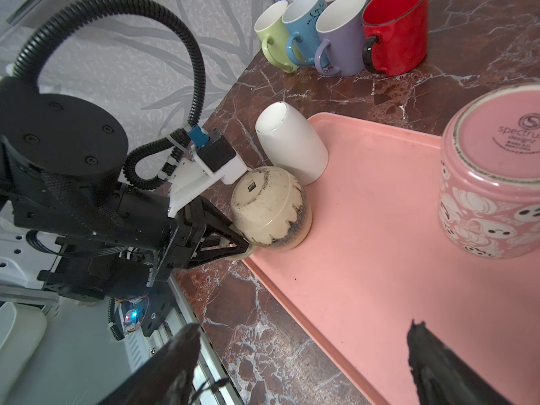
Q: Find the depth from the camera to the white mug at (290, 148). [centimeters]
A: About 30.9cm.
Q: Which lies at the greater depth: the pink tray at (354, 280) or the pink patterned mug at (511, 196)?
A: The pink tray.
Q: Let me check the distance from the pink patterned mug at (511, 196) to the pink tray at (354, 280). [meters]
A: About 0.171m.
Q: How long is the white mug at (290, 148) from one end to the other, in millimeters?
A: About 120mm.
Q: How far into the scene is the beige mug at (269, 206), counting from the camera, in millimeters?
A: About 270mm.
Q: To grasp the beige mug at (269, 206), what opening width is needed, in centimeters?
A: About 9.5cm.
